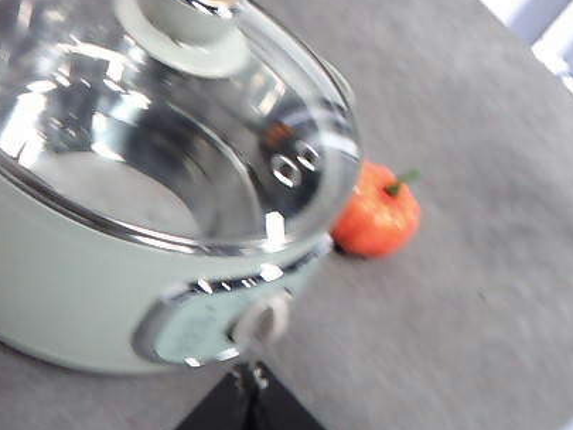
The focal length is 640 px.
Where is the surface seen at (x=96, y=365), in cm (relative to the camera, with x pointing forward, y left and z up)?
(33.1, 10.0, -8.0)

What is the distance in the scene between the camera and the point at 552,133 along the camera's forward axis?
0.89 metres

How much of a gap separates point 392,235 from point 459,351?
108 mm

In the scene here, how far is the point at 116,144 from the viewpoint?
1.529ft

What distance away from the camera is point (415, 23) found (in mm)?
938

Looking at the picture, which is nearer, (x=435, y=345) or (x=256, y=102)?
(x=256, y=102)

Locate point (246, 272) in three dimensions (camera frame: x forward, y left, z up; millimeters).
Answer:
(305, 19, -27)

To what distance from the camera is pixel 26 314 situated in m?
0.30

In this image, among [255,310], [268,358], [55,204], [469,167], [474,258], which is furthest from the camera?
[469,167]

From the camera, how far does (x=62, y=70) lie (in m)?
0.40

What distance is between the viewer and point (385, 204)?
526mm

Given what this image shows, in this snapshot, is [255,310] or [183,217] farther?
[183,217]

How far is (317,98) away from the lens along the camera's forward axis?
0.43m

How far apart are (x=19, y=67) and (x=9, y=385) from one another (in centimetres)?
18.2

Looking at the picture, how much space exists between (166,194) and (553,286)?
1.314 feet

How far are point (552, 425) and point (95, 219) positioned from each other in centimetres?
41.6

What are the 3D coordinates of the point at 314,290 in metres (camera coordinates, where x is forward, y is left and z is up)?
(0.494, -0.022, -0.058)

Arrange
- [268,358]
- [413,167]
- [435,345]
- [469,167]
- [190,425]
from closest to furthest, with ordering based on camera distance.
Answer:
[190,425], [268,358], [435,345], [413,167], [469,167]

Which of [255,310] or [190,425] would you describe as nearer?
[190,425]

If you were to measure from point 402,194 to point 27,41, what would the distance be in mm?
313

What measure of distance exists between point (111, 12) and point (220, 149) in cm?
11.8

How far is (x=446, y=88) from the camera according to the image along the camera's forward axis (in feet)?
2.75

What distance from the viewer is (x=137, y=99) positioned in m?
0.45
